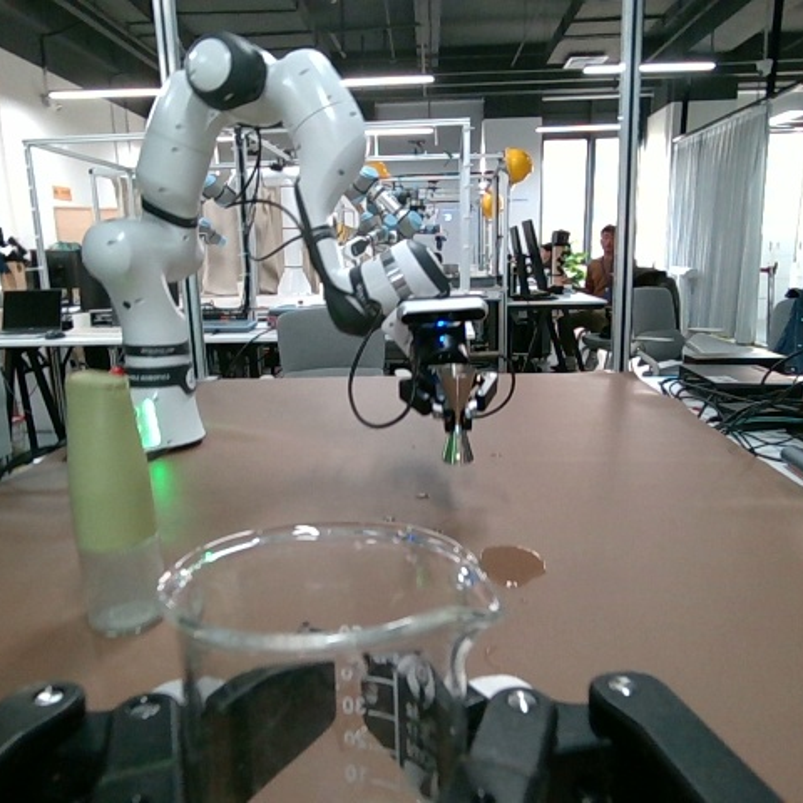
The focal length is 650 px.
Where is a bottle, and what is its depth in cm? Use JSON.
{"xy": [112, 509], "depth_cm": 55.8}
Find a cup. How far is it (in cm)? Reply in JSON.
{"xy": [328, 634], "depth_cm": 11.0}
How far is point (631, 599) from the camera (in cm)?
62.0
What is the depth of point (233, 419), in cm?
135.8
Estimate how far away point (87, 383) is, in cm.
53.9
